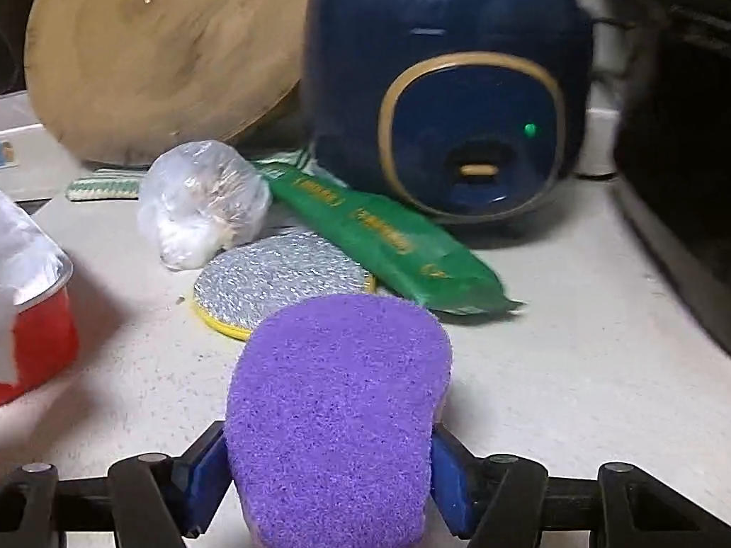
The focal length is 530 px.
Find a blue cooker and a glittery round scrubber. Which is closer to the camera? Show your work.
Blue cooker: pixel (446, 90), depth: about 27.4 cm
Glittery round scrubber: pixel (282, 275), depth: about 31.1 cm
Depths: 27.4 < 31.1
Closer: blue cooker
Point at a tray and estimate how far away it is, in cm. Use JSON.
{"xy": [42, 331], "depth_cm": 25.3}
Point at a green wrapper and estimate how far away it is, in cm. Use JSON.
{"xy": [389, 246], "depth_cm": 29.6}
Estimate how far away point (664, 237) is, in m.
0.289
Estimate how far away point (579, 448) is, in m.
0.210
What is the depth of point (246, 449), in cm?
12.0
